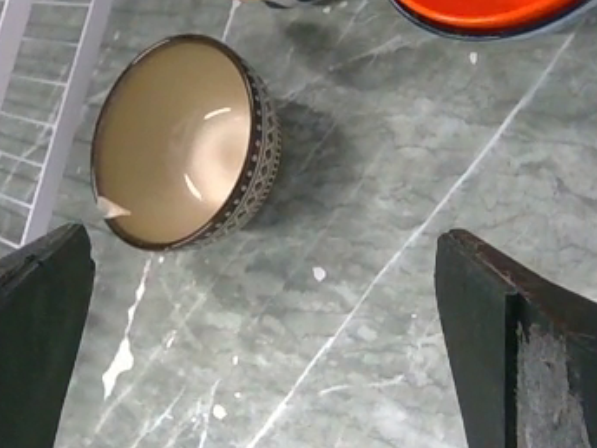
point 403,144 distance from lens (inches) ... 13.3
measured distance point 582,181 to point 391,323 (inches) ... 4.2
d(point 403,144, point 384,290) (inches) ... 2.8
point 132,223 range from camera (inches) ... 14.1
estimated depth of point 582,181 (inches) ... 11.4
